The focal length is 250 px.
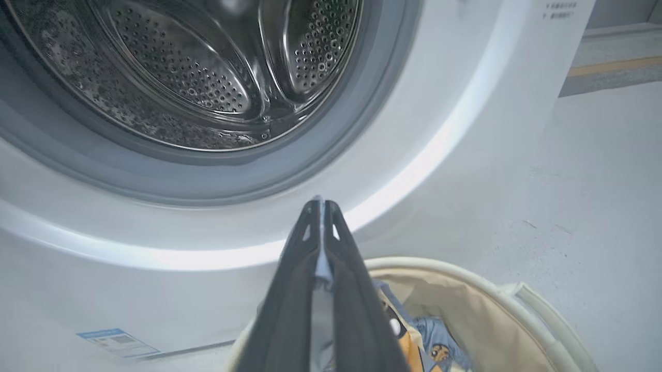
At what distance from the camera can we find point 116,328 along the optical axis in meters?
0.332

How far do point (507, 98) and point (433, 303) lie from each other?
25.0cm

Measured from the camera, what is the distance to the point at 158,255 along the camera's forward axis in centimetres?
27.1

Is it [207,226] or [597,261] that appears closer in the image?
[207,226]

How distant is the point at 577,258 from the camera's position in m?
0.488

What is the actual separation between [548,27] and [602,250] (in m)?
0.572

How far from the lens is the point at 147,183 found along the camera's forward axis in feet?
0.736

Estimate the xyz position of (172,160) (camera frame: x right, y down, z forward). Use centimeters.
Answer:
(-15.7, -2.0, 25.0)

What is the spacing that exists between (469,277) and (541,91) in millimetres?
189

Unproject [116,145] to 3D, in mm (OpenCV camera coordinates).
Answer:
(-199, -32, 229)

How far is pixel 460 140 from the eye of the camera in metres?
0.225

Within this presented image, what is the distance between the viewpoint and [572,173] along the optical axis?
26.54 inches

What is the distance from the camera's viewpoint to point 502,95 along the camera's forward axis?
8.01 inches

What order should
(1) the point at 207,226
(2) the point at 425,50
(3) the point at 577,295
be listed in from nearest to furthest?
(2) the point at 425,50 < (1) the point at 207,226 < (3) the point at 577,295

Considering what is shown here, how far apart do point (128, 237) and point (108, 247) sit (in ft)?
0.070

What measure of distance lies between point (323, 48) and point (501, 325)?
517mm

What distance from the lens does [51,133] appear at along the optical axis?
0.191 meters

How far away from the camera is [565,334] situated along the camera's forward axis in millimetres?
273

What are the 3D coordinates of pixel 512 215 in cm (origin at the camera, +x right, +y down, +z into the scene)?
(43.0, 8.4, 59.2)

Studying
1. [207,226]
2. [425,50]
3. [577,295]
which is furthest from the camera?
[577,295]

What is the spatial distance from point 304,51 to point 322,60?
39mm

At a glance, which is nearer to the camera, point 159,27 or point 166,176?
point 166,176

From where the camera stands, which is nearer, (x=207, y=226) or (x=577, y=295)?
(x=207, y=226)
